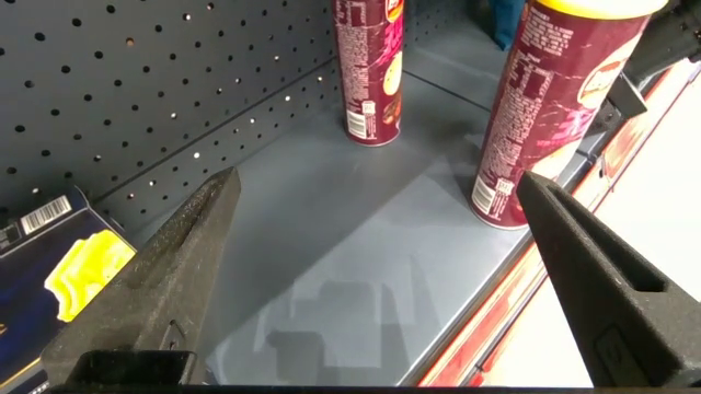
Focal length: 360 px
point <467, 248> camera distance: 333 millimeters
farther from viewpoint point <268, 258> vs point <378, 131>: Point <378, 131>
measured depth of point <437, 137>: 425 millimeters
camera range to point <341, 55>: 340 millimeters
